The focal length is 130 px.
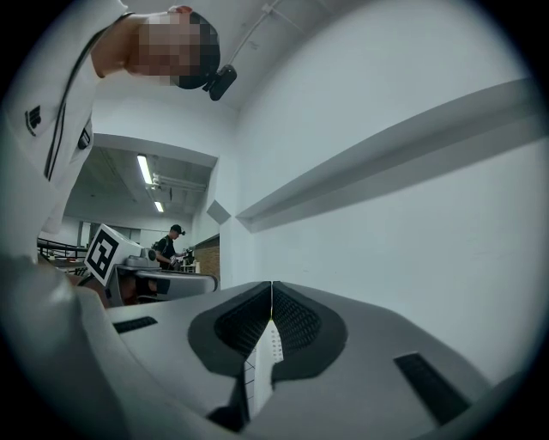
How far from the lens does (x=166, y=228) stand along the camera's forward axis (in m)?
5.014

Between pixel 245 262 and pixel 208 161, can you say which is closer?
pixel 245 262

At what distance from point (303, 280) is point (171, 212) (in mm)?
6874

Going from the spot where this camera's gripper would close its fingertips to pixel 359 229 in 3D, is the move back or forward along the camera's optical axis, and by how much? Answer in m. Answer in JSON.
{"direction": "forward", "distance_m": 0.359}

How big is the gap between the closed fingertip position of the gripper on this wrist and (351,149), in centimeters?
48.4

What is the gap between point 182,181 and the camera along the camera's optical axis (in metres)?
2.843

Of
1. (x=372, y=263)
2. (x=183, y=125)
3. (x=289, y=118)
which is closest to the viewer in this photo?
(x=372, y=263)

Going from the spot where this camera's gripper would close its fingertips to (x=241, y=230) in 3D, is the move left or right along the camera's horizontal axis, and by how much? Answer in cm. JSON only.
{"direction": "left", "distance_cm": 27.5}

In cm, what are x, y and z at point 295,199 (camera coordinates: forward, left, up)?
(76.5, -13.8, 10.6)

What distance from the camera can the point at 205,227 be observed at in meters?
2.623

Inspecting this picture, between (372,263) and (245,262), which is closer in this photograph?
(372,263)

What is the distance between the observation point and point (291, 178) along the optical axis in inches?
23.28

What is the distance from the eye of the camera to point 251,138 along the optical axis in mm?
1023

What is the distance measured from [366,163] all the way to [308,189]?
31.9 centimetres

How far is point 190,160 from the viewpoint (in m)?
1.222

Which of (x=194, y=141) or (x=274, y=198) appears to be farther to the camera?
(x=194, y=141)

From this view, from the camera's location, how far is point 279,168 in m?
0.671

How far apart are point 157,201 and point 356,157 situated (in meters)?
5.498

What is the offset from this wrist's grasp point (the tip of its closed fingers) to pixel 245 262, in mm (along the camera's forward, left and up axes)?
(978, 231, -346)

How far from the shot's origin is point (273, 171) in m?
0.715

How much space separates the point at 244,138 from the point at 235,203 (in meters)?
0.676

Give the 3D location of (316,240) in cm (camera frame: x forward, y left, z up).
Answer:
(63.2, -22.2, -11.7)

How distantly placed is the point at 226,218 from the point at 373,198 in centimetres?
115.9

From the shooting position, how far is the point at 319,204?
0.631 metres

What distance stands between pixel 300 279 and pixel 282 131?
87.2 centimetres

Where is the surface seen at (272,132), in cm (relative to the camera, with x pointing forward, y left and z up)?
(76.7, 0.3, 56.4)

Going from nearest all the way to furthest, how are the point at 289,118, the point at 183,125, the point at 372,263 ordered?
the point at 372,263, the point at 289,118, the point at 183,125
